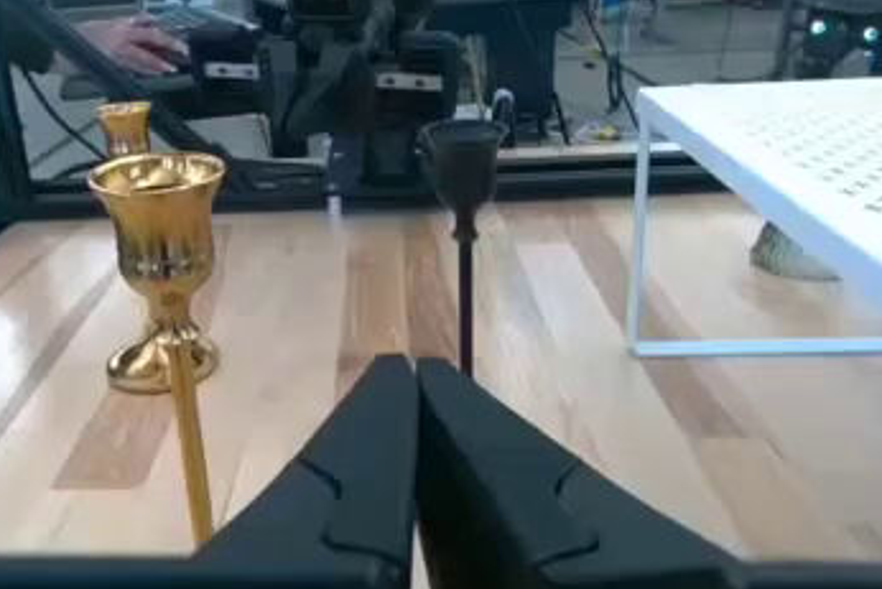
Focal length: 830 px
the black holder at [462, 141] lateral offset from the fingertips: Right: 3.6 centimeters
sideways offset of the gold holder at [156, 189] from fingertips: Left: 5.2 centimeters
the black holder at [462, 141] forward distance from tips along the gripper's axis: 20.9 centimeters
